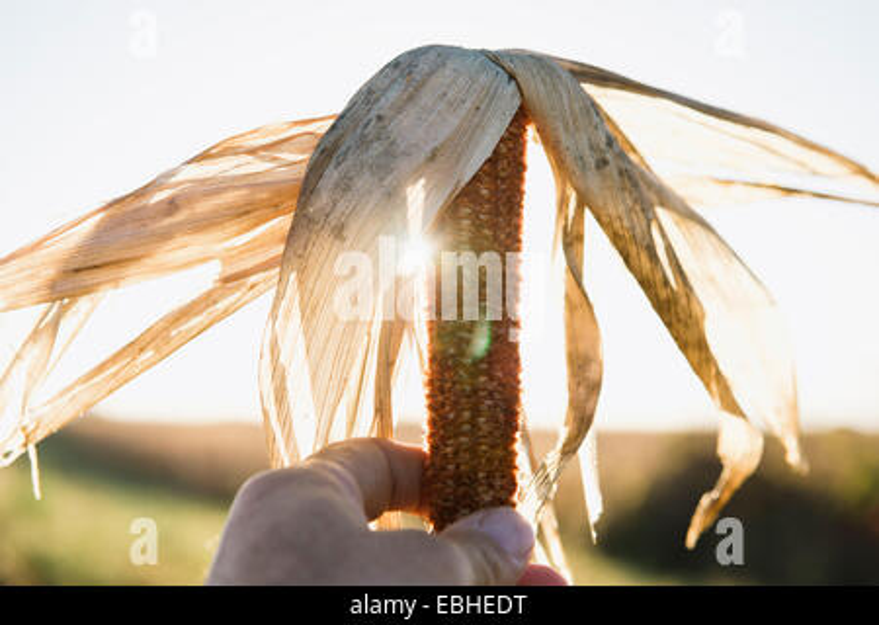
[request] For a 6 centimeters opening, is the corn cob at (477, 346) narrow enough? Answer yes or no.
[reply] yes
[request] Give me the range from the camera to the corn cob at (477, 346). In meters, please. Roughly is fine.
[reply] 0.40 meters or so.
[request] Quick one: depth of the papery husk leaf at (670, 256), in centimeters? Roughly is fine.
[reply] It's 41 centimeters away.
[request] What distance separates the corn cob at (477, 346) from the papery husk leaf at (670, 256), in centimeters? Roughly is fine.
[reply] Roughly 7 centimeters in a straight line.
